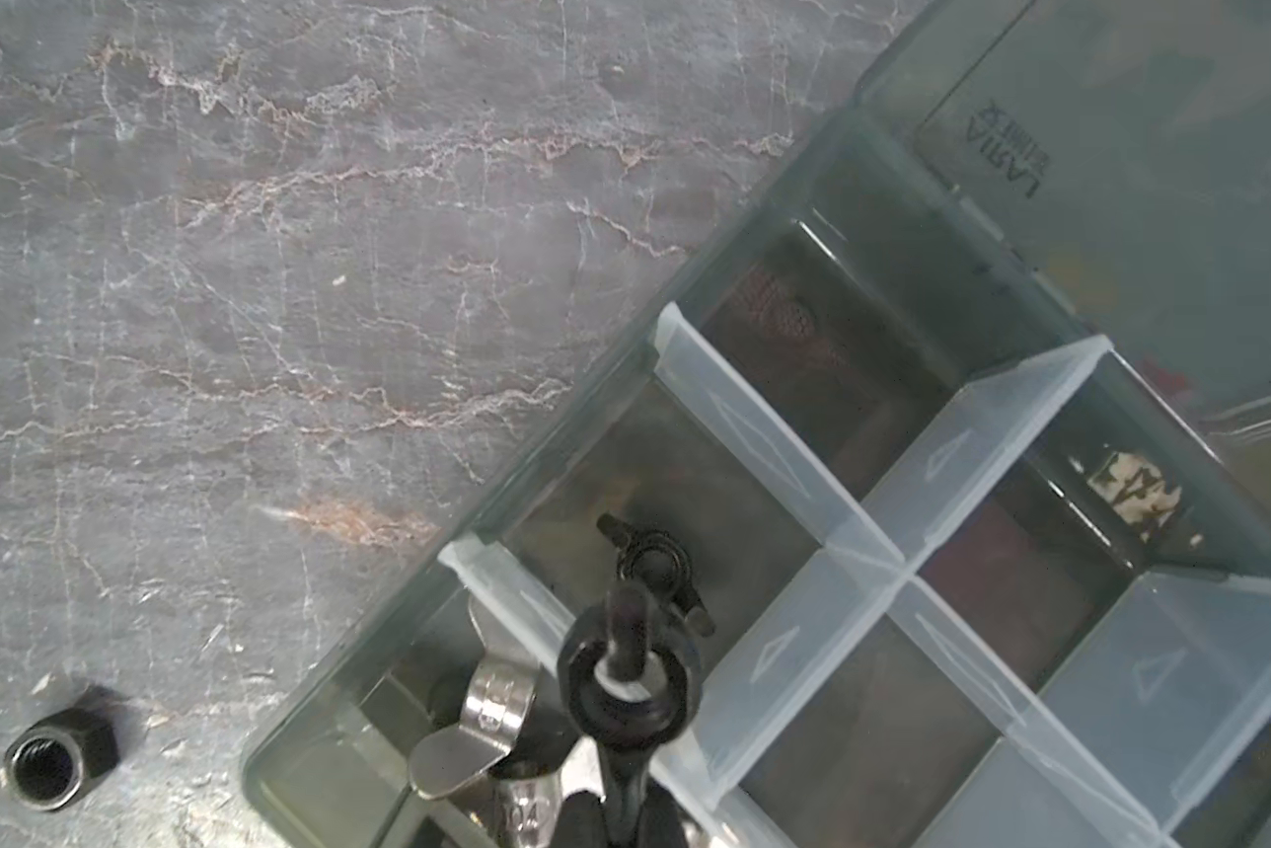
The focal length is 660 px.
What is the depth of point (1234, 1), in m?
0.207
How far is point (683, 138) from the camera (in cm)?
20.1
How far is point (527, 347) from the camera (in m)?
0.196
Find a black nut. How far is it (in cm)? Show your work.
Pixel: (61, 755)
Endpoints: (37, 723), (85, 792)
Apparent span = √((85 - 37)² + (792 - 723)²) = 84 px
True span ≈ 2.1 cm
Depth = focal length · true span / apparent span = 660 · 2.1 / 84 = 16.5 cm
